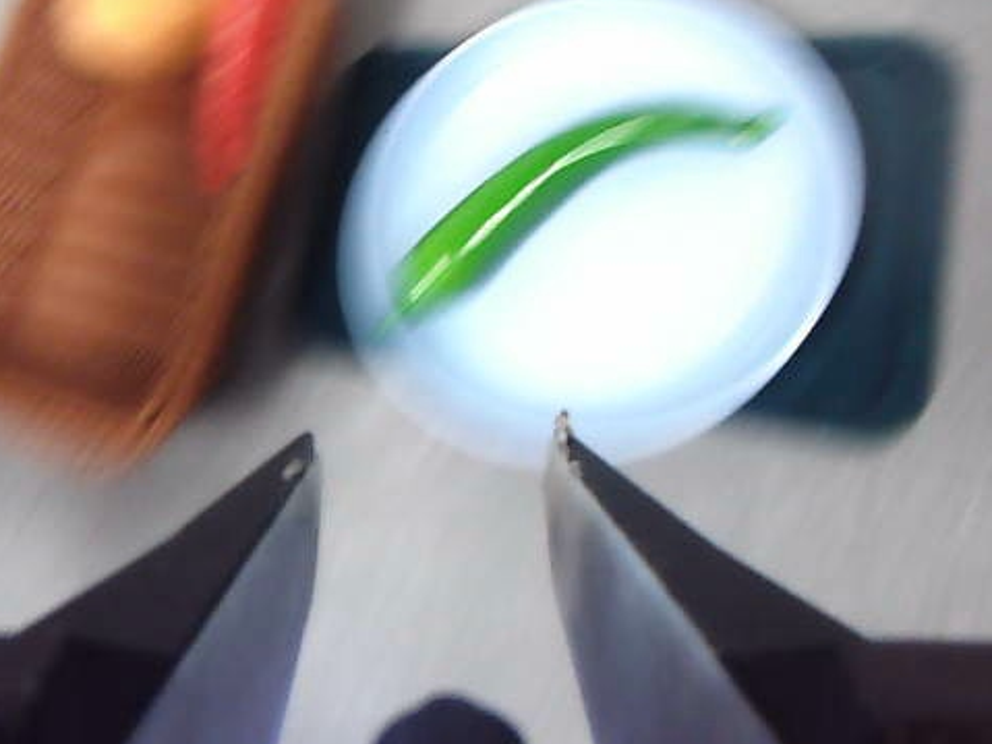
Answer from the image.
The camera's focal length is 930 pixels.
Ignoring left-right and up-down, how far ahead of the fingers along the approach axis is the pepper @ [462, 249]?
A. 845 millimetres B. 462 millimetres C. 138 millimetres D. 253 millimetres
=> D.
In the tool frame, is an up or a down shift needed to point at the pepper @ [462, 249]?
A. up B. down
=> B.
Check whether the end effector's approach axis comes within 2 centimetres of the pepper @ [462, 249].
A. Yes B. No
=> B.
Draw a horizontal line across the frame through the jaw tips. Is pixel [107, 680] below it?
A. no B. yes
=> B.
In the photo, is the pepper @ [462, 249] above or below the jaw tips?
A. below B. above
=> B.
